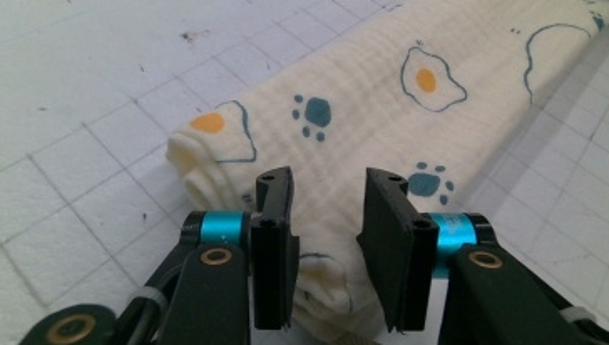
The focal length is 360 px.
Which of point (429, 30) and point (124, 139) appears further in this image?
point (429, 30)

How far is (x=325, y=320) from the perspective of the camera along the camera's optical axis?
85mm

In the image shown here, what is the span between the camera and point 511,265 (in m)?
0.07

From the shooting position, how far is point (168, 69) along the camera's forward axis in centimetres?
14.8

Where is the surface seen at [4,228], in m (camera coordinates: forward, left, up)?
(0.102, 0.088, -0.016)

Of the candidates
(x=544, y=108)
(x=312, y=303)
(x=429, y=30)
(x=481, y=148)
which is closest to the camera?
(x=312, y=303)

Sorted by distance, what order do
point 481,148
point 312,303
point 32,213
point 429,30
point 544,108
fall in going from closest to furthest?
1. point 312,303
2. point 32,213
3. point 481,148
4. point 429,30
5. point 544,108

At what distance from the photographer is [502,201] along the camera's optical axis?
0.461 ft

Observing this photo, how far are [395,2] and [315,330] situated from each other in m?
0.18

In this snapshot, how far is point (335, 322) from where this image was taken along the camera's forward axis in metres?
0.08

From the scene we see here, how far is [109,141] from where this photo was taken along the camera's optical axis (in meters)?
0.12

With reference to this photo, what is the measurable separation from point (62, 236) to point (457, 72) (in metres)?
0.15

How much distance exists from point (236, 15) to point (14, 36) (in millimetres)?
93

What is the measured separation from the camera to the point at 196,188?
0.09 metres

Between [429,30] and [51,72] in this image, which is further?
[429,30]

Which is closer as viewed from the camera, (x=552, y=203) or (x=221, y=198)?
(x=221, y=198)

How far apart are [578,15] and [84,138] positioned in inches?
9.59

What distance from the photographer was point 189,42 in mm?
159

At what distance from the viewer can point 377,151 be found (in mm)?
115

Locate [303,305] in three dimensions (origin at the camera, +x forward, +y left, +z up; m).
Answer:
(0.086, 0.000, -0.032)

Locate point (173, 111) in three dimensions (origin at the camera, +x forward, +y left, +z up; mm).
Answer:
(137, 50, 23)

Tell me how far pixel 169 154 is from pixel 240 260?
0.04 meters

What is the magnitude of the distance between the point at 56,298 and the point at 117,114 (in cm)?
6.7
